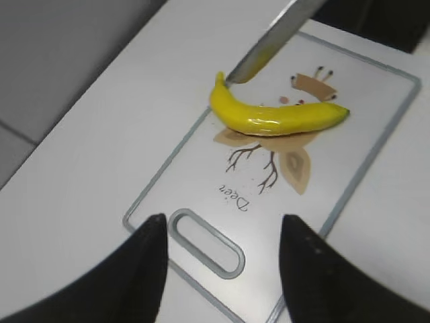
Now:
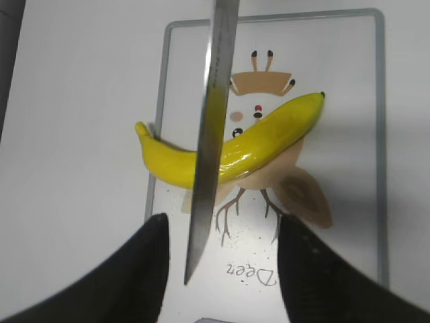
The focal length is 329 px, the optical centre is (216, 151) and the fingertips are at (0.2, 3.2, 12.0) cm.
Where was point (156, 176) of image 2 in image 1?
[211, 109]
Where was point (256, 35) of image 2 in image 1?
[330, 57]
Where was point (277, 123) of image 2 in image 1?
[307, 110]
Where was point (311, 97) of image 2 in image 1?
[339, 108]
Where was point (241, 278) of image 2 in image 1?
[226, 196]
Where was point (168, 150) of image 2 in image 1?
[230, 97]
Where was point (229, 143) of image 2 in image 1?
[266, 108]
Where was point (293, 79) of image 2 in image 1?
[335, 95]
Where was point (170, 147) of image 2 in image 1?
[231, 95]
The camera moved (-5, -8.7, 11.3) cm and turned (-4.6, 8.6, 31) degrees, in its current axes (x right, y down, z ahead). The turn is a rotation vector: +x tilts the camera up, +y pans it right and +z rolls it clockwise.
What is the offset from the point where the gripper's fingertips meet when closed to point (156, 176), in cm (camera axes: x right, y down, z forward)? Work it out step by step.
Match in image 1: (211, 109)
Lens distortion: small
Corrected for the turn = (211, 109) rotated by (4.6, -8.6, -31) degrees = (134, 104)
Disparity in y = 104 - 176 = -72 px
Pixels from centre = 104 - 151 = -47 px
Depth = (focal length * move down - pixels from centre * move ahead) / disparity = (329 * (-8.7) - (-47) * 11.3) / (-72) = (-2862.3 - (-531.1)) / (-72) = -2331.2 / (-72) = 32.4 cm
Right of the camera = (x - centre x) * depth / focal length = (156 - 216) * 32.4 / 329 = -5.9 cm
Down from the camera = (y - centre y) * depth / focal length = (176 - 151) * 32.4 / 329 = 2.5 cm
From the fingertips = (right, down, depth) - fingertips = (-5.9, 2.5, 32.4) - (0.2, 3.2, 12.0) = (-6.1, -0.7, 20.4) cm
Between the fingers? no
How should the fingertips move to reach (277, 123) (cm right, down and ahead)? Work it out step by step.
Match in image 1: (307, 110)
Lens distortion: small
Corrected for the turn = (307, 110) rotated by (4.6, -8.6, -31) degrees = (219, 57)
Disparity in y = 57 - 123 = -66 px
Pixels from centre = 57 - 151 = -94 px
Depth = (focal length * move down - pixels from centre * move ahead) / disparity = (329 * (-8.7) - (-94) * 11.3) / (-66) = (-2862.3 - (-1062.2)) / (-66) = -1800.1 / (-66) = 27.3 cm
Right of the camera = (x - centre x) * depth / focal length = (277 - 216) * 27.3 / 329 = 5.1 cm
Down from the camera = (y - centre y) * depth / focal length = (123 - 151) * 27.3 / 329 = -2.3 cm
From the fingertips = (right, down, depth) - fingertips = (5.1, -2.3, 27.3) - (0.2, 3.2, 12.0) = (4.9, -5.5, 15.3) cm
Between the fingers? no
